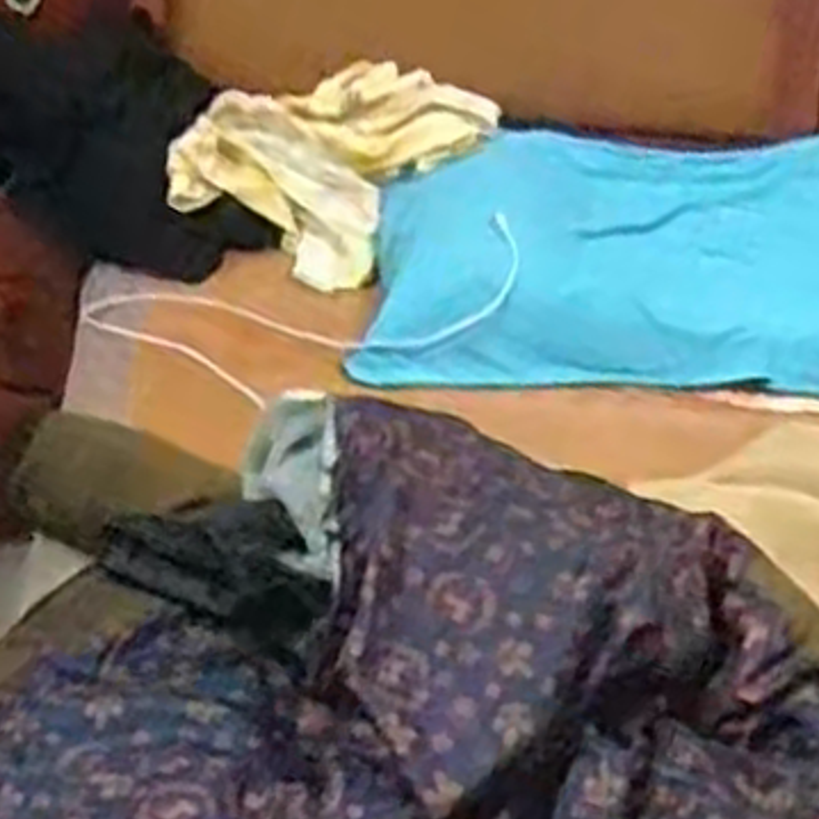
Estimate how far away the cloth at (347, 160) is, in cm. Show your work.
Edges: (463, 88), (300, 282)
Actual span ≈ 27.8 cm
Apparent span = √((463 − 300)² + (282 − 88)²) = 253 px
Focal length ≈ 1440 px
Depth = focal length × actual span / apparent span = 1440 × 27.8 / 253 = 158.2 cm
